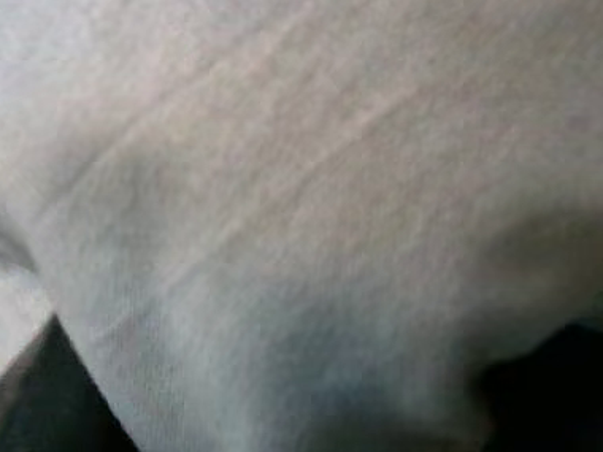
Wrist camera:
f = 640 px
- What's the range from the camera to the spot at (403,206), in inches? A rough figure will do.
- It's about 2 in away.
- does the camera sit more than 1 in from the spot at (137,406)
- yes
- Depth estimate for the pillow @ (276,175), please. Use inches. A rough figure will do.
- The pillow @ (276,175) sits about 2 in away.
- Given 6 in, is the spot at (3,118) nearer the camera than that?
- yes
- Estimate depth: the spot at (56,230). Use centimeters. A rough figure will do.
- 6 cm, roughly.
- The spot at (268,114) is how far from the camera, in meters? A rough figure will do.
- That's 0.06 m.
